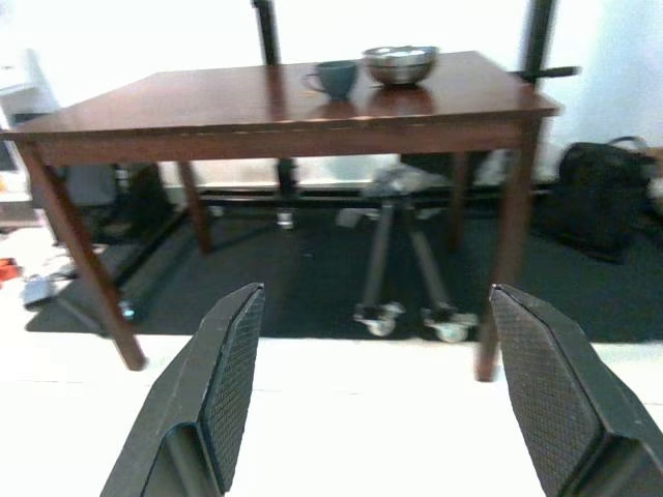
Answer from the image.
> Measure the straight-line distance from the surface at (x=226, y=375) to the blue-grey mug at (x=337, y=79).
A) 287 cm
B) 151 cm
C) 42 cm
D) 80 cm
D) 80 cm
> Checking: how far is the blue-grey mug at (x=337, y=79) from my camera right now?
A) 142 cm
B) 80 cm
C) 25 cm
D) 45 cm
B) 80 cm
> Find the distance between the metal bowl at (x=400, y=62) and the camera.
A) 136 cm
B) 81 cm
C) 226 cm
B) 81 cm
> The surface at (x=150, y=457) to the metal bowl at (x=400, y=62), how far?
A) 312 cm
B) 164 cm
C) 595 cm
D) 86 cm
D) 86 cm
> What's the camera's distance to the surface at (x=150, y=457)?
A) 11 cm
B) 6 cm
B) 6 cm
